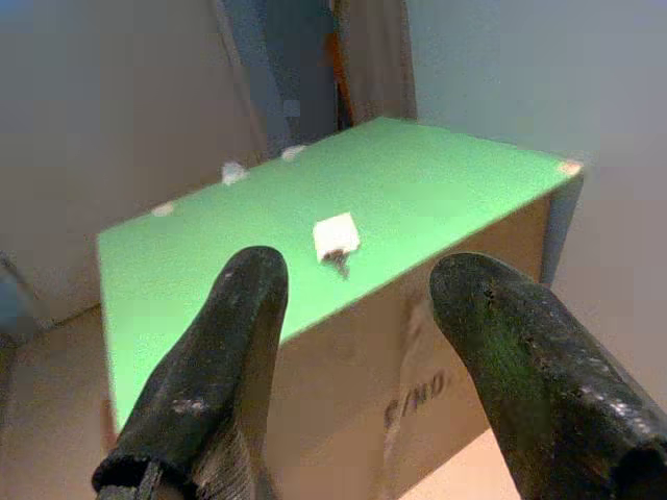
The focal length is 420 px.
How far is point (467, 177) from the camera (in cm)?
56.6
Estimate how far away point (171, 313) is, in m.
0.456
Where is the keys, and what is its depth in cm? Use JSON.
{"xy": [336, 238], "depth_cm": 49.1}
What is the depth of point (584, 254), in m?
0.584
